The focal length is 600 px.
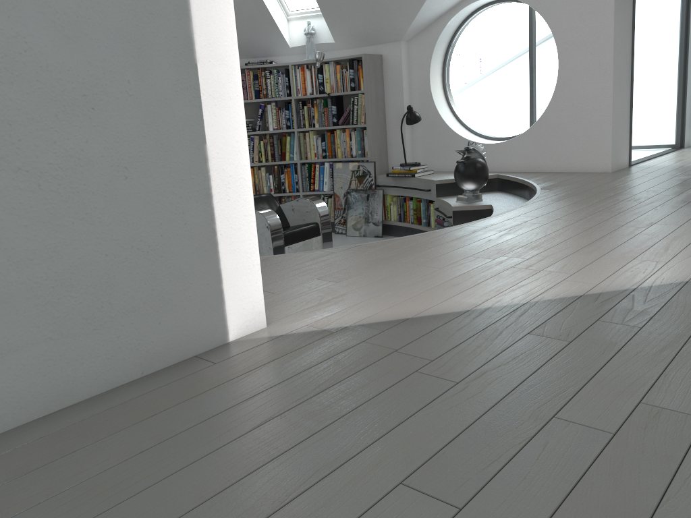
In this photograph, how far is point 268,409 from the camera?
1.45 meters

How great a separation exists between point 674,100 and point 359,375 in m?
29.5

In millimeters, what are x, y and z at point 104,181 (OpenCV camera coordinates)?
(-633, -156, 1574)

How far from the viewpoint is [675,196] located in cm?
405

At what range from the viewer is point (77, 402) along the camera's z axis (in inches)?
61.8

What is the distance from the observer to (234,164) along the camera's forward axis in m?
1.89

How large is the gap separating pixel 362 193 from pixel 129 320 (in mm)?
5395

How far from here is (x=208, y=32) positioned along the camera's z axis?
1.77 meters

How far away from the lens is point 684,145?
24.8 feet

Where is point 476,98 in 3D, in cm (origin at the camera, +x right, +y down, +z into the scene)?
(566, -620, 2593)

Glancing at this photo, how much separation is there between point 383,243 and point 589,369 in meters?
1.76

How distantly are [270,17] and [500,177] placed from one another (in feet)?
10.3

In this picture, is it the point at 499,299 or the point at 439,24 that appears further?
the point at 439,24

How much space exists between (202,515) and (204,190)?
3.26 ft

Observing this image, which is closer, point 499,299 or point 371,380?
point 371,380

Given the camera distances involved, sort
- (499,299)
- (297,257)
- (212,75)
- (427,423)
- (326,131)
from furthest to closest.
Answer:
(326,131) > (297,257) > (499,299) > (212,75) > (427,423)

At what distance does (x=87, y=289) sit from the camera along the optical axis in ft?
5.13

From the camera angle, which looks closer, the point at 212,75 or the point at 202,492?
the point at 202,492

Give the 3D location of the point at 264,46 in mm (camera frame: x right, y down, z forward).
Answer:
(-970, -2345, 7195)

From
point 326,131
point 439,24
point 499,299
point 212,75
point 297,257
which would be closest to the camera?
point 212,75

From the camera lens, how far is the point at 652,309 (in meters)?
1.94

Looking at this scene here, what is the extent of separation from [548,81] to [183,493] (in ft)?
141

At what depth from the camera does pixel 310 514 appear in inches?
41.6
